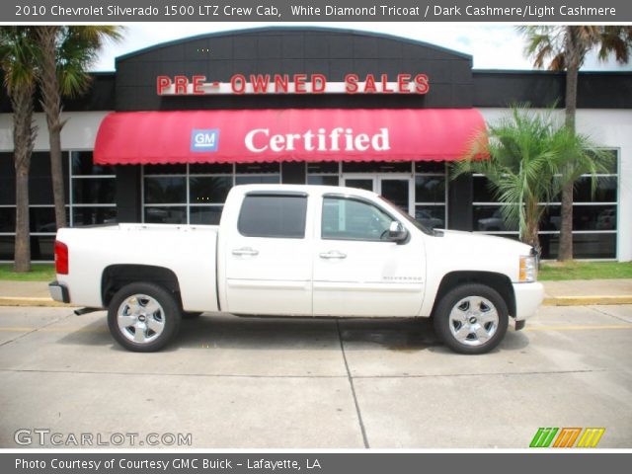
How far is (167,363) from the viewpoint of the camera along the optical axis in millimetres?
5602

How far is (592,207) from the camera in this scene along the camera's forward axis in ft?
46.8

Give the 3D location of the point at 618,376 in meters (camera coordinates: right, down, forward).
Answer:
(3.01, 1.39, 5.11)

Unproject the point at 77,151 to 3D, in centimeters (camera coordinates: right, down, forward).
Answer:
(-666, -239, 1434)

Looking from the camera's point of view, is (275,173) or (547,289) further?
(275,173)

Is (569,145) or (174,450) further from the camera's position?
(569,145)

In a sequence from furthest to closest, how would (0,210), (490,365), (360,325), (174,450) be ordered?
1. (0,210)
2. (360,325)
3. (490,365)
4. (174,450)

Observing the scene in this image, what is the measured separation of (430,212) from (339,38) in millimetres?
5205

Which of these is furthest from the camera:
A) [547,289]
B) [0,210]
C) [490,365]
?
[0,210]

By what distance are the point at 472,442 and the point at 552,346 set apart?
314 cm

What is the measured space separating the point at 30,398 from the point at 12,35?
10330 millimetres

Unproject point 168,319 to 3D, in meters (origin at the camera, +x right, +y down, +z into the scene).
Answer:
(-1.71, 0.95, 5.94)

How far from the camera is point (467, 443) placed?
144 inches

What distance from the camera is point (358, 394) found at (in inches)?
183

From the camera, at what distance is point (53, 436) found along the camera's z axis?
12.4 feet

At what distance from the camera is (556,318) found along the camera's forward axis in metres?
7.84

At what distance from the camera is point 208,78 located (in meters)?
13.5

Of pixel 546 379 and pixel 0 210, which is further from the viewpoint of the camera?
pixel 0 210

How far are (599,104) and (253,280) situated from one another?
12.5 meters

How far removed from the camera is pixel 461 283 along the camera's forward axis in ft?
19.5

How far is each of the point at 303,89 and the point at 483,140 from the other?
4.68 metres

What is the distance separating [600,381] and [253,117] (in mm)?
10026

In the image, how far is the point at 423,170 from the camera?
13859 millimetres
